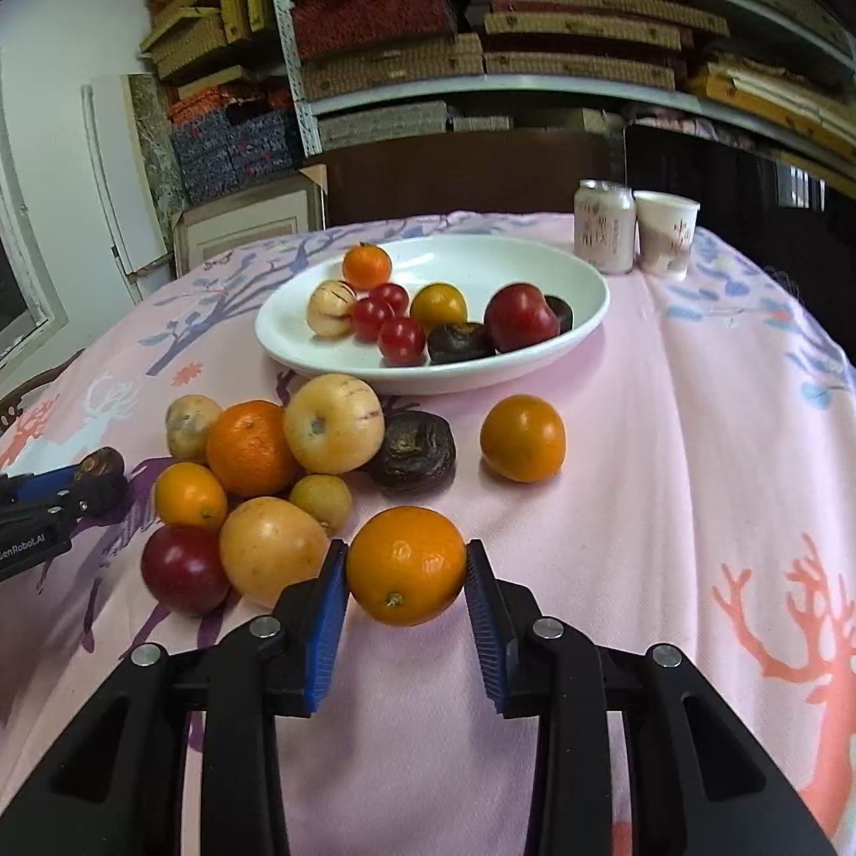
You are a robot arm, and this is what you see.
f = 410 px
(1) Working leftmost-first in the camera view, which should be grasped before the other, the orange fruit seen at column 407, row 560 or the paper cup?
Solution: the orange fruit
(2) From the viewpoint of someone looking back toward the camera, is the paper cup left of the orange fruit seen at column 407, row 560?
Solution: yes
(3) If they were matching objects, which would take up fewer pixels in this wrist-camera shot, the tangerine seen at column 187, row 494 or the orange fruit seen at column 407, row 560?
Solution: the tangerine
